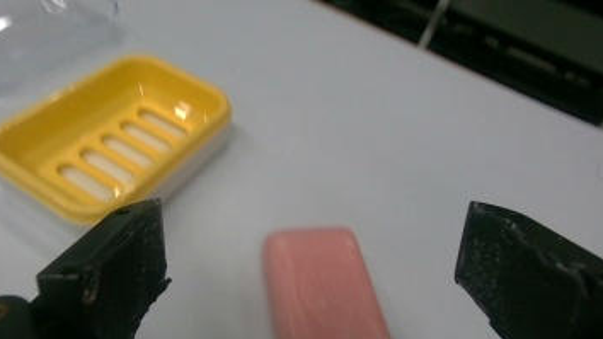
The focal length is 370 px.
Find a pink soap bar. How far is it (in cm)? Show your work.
Pixel: (331, 327)
Edge pixels: (272, 314), (374, 293)
Size in pixels = sqrt((374 - 272)^2 + (314 - 293)^2) = 104 px
Actual size: about 5.2 cm
Distance = focal length * actual size / size in pixels = 370 * 5.2 / 104 = 18.5 cm
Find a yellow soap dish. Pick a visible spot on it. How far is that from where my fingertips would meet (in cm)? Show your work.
Where the fingertips would meet: at (302, 225), depth: about 11.2 cm
Yellow soap dish: at (104, 147), depth: about 24.1 cm
Forward = object depth - fingertip depth = 24.1 - 11.2 = 12.9 cm
Right of the fingertips: about -11.9 cm
Down from the fingertips: about -4.4 cm
Straight-line distance = sqrt(forward^2 + right^2 + down^2) = sqrt(12.9^2 + (-11.9)^2 + (-4.4)^2) = 18.1 cm
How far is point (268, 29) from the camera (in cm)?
38.6
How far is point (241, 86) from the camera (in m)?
0.322
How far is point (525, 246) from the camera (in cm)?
7.1
